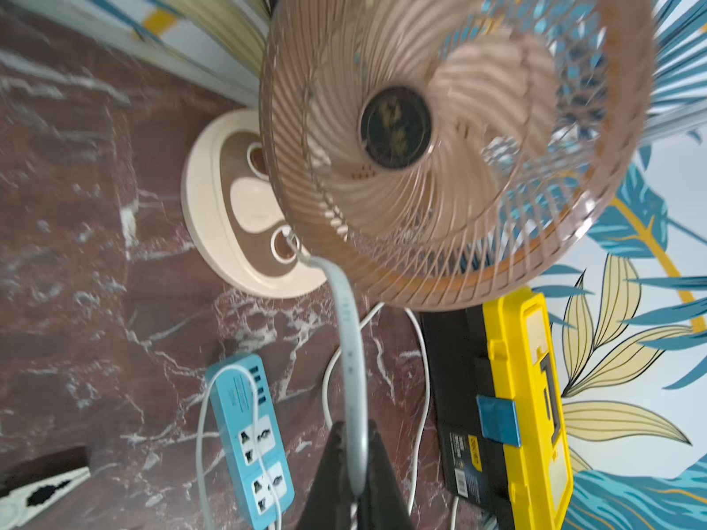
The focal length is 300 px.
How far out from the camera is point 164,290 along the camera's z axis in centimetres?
28.9

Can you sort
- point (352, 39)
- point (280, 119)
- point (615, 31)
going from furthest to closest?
point (280, 119) > point (352, 39) > point (615, 31)

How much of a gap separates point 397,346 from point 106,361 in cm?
39.8

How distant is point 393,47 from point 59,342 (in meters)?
0.318

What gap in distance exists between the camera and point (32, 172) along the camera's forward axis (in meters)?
0.235

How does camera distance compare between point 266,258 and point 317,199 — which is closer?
point 317,199

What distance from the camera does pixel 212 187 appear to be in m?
0.305

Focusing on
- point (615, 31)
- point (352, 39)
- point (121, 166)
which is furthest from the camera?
point (121, 166)

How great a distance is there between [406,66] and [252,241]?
225 millimetres

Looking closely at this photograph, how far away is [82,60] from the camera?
0.265m

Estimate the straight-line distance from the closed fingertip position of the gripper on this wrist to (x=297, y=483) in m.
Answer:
0.337

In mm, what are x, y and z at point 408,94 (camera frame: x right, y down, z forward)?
(31, -90, 167)

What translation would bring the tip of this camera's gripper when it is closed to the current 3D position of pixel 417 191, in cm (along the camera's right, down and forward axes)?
(4.2, -9.5, 9.6)

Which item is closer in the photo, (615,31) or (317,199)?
(615,31)

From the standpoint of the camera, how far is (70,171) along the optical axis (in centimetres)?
25.1

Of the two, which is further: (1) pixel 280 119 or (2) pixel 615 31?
(1) pixel 280 119

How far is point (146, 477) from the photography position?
0.862 ft

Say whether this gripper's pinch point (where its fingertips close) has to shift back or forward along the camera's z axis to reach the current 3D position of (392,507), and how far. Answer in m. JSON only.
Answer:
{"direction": "back", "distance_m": 0.034}

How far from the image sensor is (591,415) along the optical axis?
22.53 inches

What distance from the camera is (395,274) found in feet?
0.705

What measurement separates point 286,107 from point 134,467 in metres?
0.310

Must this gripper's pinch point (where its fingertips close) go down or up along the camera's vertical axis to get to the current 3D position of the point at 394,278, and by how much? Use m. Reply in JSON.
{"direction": "up", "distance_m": 0.041}

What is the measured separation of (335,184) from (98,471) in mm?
290

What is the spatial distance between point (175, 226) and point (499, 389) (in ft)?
1.606

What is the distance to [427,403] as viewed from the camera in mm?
543

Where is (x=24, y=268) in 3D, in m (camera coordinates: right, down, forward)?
(-0.252, 0.002, 0.227)

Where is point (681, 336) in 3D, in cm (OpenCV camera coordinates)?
(54.6, 11.1, 49.4)
